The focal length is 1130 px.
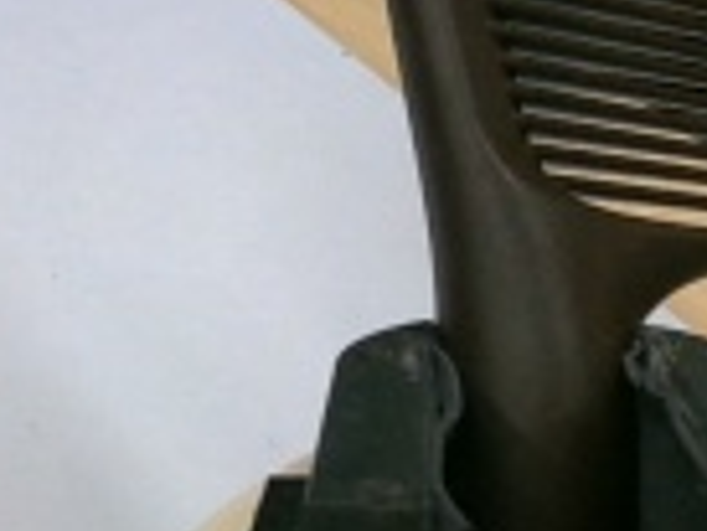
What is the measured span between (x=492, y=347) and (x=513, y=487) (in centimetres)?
1.2

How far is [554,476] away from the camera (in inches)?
3.69

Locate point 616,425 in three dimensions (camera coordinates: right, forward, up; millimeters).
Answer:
(23, 96, -14)

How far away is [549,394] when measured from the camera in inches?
3.74

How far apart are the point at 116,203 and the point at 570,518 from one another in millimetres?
221

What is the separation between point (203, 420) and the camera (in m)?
0.24

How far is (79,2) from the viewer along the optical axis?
36.9 centimetres

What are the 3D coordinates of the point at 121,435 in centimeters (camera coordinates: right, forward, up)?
(-4.8, 23.9, -3.6)

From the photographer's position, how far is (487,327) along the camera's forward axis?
0.319ft

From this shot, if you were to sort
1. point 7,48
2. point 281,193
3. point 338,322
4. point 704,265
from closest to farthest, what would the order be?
point 704,265 < point 338,322 < point 281,193 < point 7,48

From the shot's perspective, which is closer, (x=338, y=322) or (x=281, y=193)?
(x=338, y=322)

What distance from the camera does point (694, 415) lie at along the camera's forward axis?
0.281 feet

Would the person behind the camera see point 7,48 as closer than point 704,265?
No

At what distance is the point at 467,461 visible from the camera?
0.10 meters

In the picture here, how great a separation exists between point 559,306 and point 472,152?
0.02m

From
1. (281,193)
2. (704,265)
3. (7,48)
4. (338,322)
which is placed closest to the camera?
(704,265)

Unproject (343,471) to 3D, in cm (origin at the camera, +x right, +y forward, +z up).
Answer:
(-0.1, 7.9, -1.5)

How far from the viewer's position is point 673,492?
8.5 centimetres

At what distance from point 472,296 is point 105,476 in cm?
15.0

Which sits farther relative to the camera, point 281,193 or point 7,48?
point 7,48

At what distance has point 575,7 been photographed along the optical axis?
114 mm

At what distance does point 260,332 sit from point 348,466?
0.19m
